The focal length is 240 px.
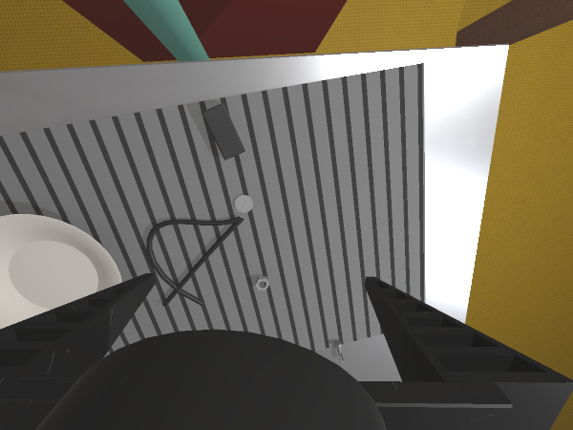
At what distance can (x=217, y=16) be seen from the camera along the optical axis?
73.1cm

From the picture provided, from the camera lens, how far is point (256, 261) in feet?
1.016

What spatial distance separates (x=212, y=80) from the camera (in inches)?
9.85

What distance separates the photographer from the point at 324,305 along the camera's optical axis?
13.44 inches

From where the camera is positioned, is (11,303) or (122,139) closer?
(122,139)

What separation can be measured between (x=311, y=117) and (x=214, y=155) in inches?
4.66

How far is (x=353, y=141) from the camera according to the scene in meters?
0.283

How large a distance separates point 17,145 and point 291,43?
100.7cm

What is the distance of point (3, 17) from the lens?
934mm

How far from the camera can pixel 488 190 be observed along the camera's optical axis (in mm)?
1401

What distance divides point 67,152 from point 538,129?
2.019m

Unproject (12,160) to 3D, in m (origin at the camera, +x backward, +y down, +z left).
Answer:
(-0.246, -0.056, 0.281)

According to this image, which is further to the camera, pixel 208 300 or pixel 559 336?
pixel 559 336

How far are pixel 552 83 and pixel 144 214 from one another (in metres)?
2.009

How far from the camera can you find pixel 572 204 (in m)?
1.501

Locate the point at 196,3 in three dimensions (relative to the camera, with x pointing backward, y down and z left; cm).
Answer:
(-65.7, -57.9, 24.7)
